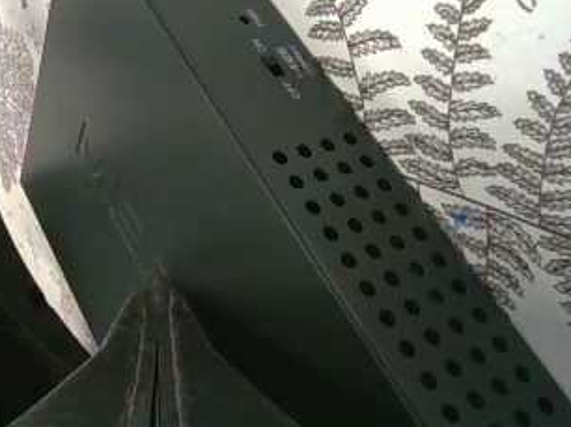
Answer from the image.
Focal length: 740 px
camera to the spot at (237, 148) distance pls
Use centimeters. Estimated at 11.5 centimeters.
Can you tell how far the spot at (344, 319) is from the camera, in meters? Around 0.105 meters.
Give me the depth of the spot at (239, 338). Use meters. 0.130 meters, roughly.
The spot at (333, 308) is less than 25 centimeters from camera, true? Yep
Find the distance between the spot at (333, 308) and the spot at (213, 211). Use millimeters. approx 30 millimeters
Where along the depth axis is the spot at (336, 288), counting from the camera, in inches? That's 4.2 inches.
